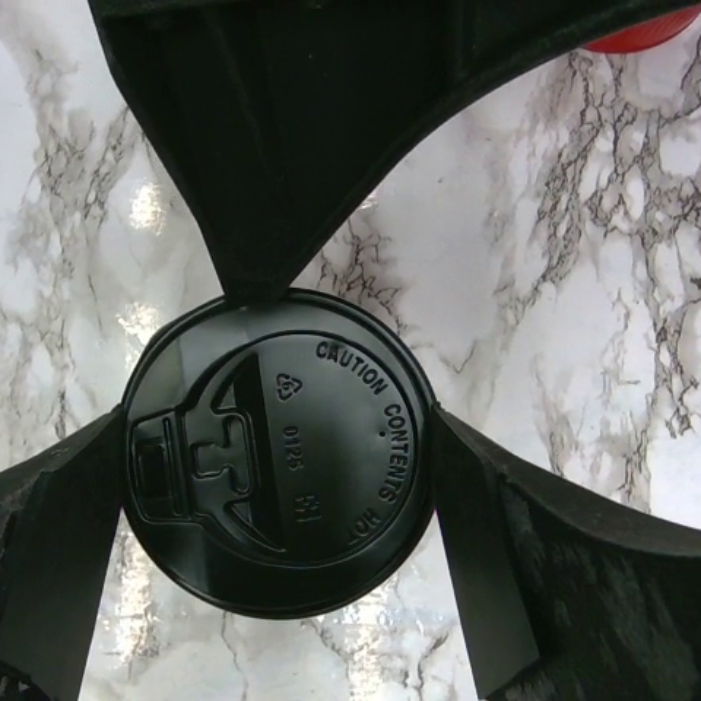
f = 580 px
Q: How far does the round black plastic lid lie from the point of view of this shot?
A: 14.2 cm.
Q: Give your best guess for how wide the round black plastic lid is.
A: 7.3 cm.
